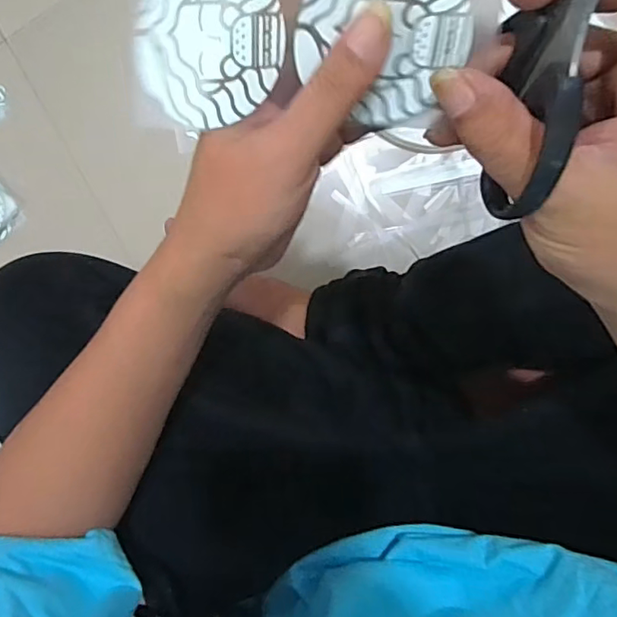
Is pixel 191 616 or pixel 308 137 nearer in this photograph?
pixel 308 137

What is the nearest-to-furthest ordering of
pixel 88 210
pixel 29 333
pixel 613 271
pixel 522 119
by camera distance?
pixel 522 119 → pixel 613 271 → pixel 29 333 → pixel 88 210

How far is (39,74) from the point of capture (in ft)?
1.865

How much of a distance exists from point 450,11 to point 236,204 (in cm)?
11.2

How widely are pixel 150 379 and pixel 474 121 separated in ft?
0.662

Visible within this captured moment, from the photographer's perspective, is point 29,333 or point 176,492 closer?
point 29,333

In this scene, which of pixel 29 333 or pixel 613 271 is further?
pixel 29 333

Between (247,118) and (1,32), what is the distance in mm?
548

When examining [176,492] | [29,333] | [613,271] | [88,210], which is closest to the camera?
[613,271]

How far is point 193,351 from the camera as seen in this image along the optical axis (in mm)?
316

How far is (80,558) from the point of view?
0.317 metres

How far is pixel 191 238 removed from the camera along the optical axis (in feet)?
0.825

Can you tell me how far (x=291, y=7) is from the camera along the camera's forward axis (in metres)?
0.210

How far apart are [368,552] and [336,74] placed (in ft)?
1.053

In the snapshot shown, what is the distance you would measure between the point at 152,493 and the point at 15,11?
0.568 metres

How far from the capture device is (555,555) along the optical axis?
1.201 ft

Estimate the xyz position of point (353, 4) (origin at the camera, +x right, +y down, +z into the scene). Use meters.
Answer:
(0.016, -0.123, 0.212)

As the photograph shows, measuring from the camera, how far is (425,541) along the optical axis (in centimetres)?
39.8

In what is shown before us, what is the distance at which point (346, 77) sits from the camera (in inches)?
8.30

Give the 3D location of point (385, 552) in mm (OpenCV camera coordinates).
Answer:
(45, 159, 403)

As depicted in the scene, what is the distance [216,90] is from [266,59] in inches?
0.96

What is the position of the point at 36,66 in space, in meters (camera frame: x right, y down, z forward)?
(-0.320, -0.285, 0.567)

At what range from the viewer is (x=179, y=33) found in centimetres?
21.4
